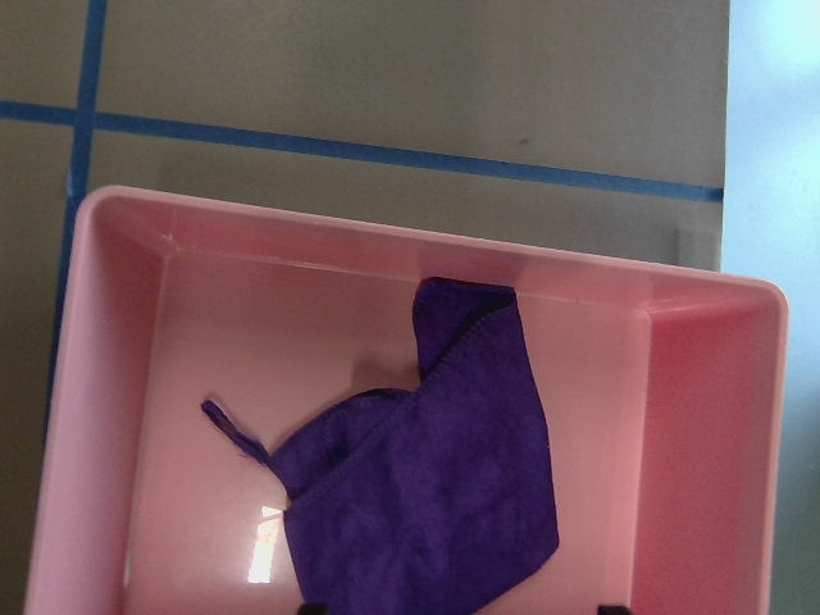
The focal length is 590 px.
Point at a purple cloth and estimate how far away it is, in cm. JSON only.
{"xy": [423, 509], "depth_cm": 33.5}
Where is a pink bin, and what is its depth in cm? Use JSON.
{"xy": [200, 297], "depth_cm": 33.9}
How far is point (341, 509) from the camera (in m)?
0.33
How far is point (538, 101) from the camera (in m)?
0.38
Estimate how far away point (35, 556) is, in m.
0.23
